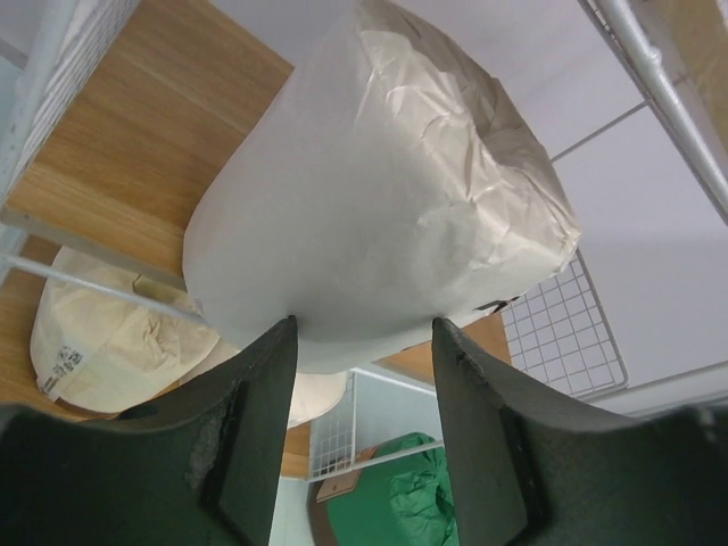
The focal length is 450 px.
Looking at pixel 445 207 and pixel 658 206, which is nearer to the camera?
pixel 445 207

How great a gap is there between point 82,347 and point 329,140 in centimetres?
22.1

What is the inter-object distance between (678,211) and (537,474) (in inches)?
22.43

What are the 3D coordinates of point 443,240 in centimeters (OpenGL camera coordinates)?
(2.1, 1.0, -12.3)

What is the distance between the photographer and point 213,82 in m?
0.234

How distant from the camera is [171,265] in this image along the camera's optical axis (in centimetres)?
17.0

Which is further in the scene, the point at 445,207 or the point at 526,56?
the point at 526,56

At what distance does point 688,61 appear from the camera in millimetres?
93

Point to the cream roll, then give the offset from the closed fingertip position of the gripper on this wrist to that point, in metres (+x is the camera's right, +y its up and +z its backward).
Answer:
(374, 192), offset (0.004, 0.040, 0.029)

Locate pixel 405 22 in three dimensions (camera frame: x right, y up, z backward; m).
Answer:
(0.010, 0.069, -0.119)

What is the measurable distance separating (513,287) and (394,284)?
4.0 centimetres

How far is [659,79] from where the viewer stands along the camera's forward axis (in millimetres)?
97

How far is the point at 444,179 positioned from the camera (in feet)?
0.373

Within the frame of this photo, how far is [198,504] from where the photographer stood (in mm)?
66

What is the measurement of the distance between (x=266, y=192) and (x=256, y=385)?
0.213 ft

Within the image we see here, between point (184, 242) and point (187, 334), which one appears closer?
point (184, 242)

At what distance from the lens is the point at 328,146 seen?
0.121 m

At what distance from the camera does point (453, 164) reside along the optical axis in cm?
11.4
